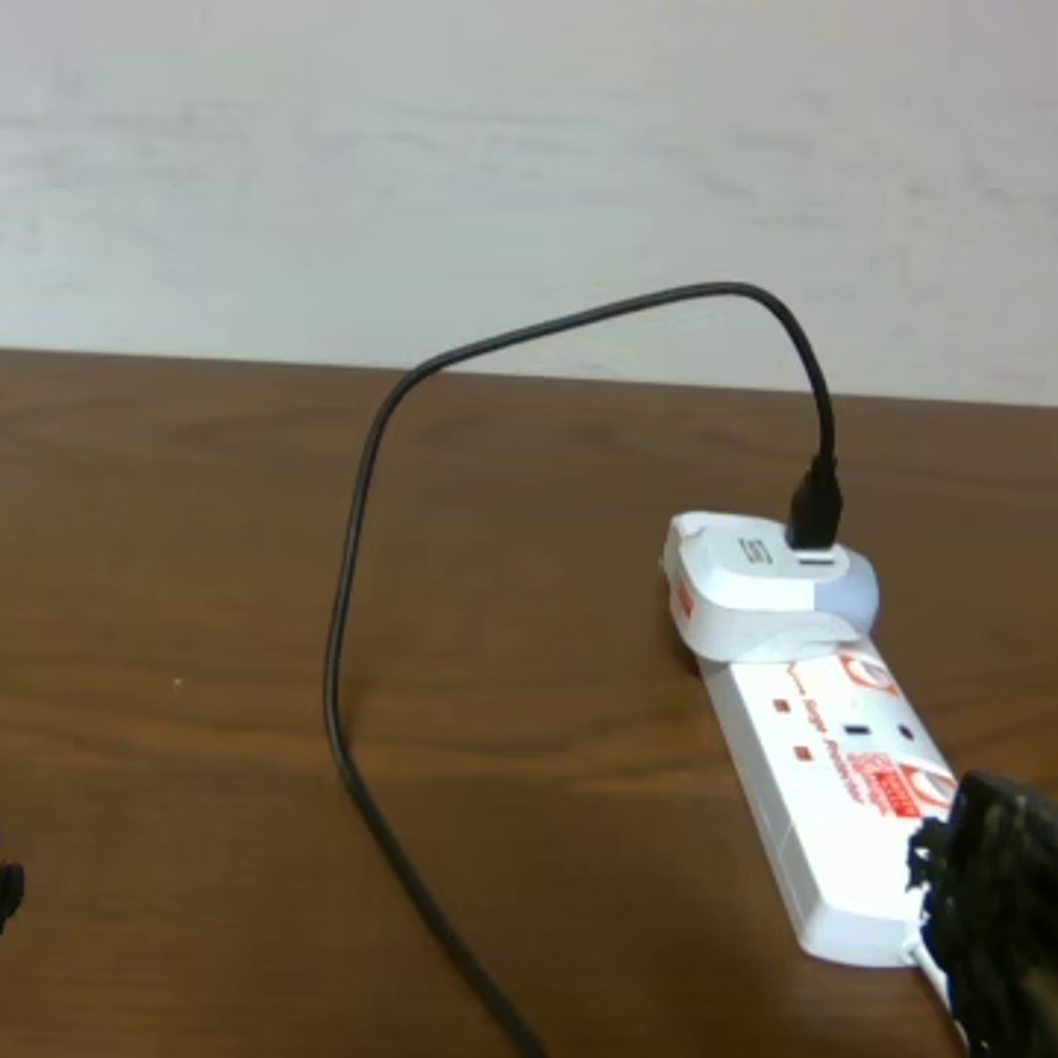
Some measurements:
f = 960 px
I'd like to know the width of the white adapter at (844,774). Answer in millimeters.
63 millimeters
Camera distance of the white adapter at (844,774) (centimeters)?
29.4 centimeters
